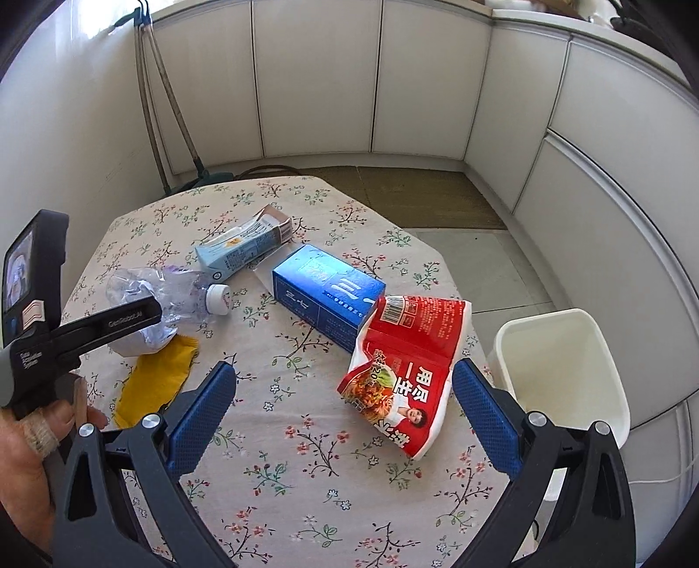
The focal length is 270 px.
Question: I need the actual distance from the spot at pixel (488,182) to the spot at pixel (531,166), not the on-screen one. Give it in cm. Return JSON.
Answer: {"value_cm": 24.3}

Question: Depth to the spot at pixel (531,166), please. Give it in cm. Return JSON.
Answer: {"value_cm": 58.6}

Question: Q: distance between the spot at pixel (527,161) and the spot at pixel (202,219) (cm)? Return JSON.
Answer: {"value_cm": 84.3}

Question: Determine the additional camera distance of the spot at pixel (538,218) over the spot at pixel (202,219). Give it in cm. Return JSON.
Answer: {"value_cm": 24.8}

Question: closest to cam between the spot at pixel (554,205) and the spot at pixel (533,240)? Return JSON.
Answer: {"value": "spot at pixel (554,205)"}

